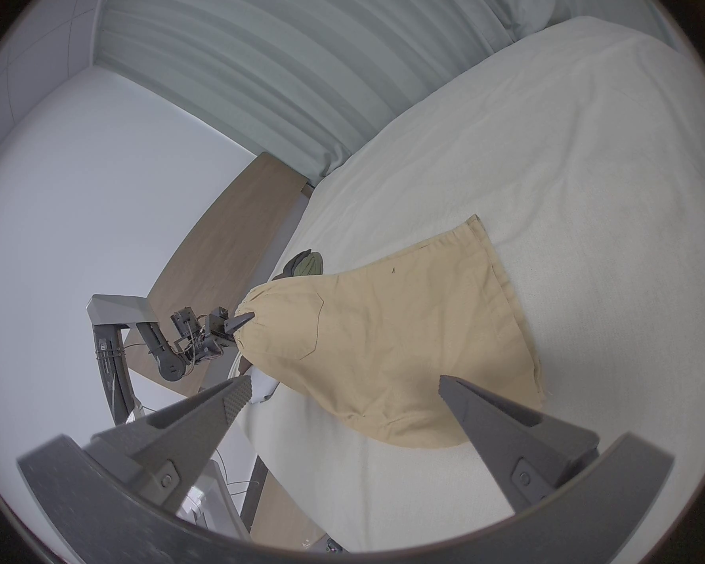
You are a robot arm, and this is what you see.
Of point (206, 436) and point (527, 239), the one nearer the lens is point (206, 436).
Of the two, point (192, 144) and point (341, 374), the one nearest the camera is point (341, 374).
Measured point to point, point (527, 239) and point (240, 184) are 136.6 cm apart.
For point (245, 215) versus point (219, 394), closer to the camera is point (219, 394).
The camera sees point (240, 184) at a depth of 108.0 cm.
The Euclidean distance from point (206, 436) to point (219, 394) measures 1.7 cm.
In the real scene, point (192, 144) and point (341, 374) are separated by 159.3 cm, point to point.
